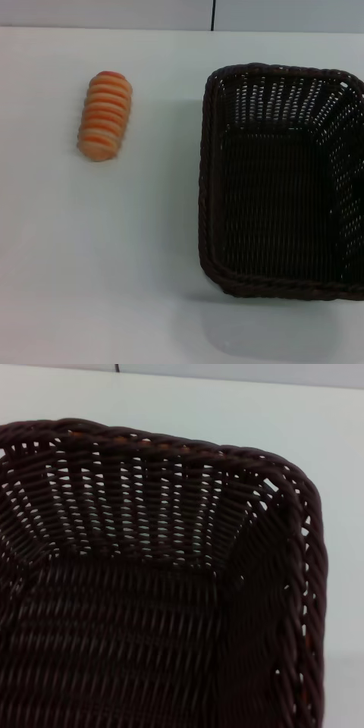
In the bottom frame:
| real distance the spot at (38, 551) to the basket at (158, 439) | 5.2 in |
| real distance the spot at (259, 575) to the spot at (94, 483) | 4.6 in |
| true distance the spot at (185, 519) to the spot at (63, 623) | 4.3 in |
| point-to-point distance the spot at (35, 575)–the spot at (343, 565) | 9.0 in |
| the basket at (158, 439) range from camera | 10.3 in |
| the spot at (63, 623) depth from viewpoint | 12.4 in |
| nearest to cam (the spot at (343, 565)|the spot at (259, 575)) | the spot at (259, 575) |
